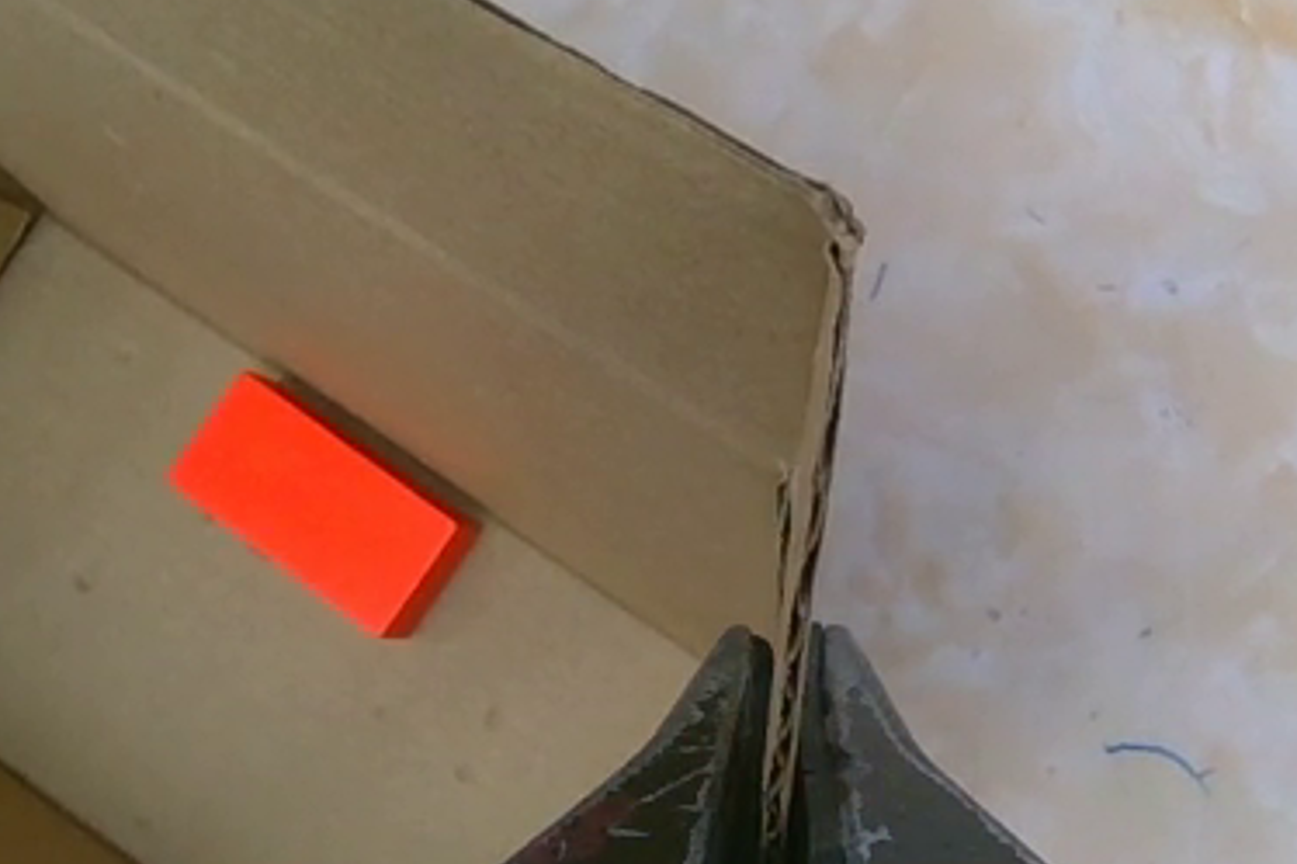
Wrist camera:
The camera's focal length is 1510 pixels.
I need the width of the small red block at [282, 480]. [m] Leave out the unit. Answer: 0.024
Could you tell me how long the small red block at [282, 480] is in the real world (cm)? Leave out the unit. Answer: 5.1
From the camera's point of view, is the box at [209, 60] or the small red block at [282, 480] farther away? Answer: small red block
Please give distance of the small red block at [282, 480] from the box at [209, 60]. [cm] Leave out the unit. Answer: 12.0
